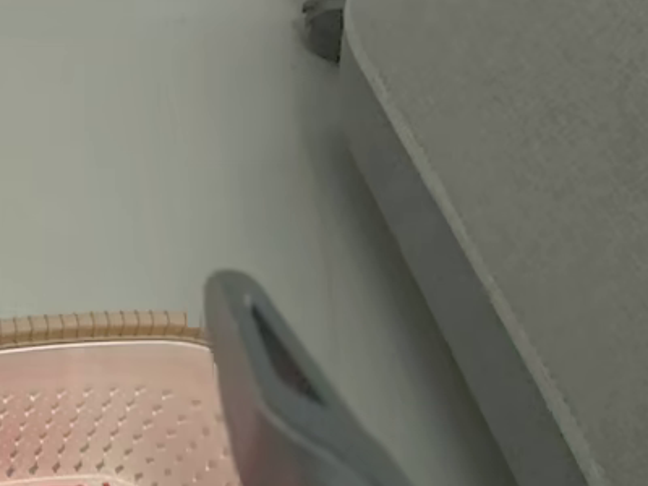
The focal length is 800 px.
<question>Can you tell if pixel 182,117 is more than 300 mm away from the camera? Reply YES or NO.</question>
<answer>YES.</answer>
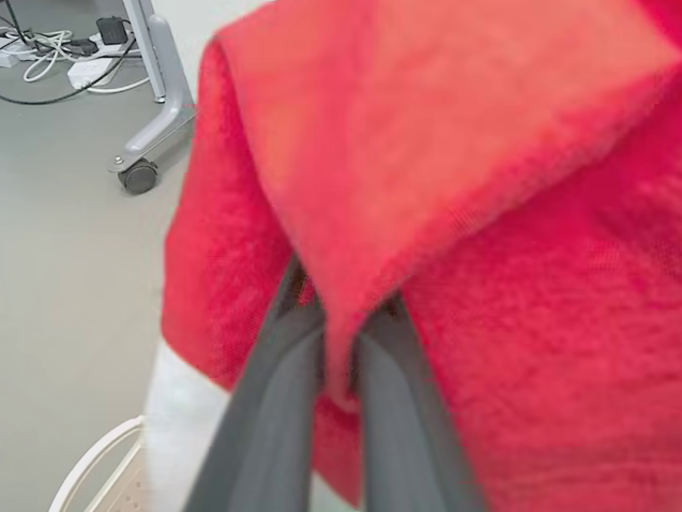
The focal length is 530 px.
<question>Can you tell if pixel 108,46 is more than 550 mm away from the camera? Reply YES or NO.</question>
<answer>YES.</answer>
